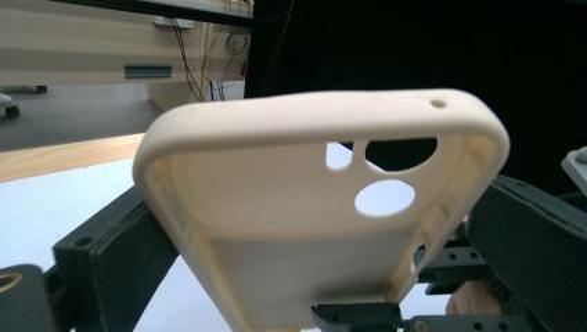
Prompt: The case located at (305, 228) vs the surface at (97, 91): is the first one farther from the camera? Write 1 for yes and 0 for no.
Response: 0

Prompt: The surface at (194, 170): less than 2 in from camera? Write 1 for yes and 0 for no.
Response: 0

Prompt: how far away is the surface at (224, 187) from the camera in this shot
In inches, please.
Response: 2.8 in

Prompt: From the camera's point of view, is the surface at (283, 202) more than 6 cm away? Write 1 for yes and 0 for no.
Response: 1

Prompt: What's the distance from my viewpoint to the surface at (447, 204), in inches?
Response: 3.4 in

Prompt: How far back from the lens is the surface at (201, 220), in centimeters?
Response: 7.9 cm

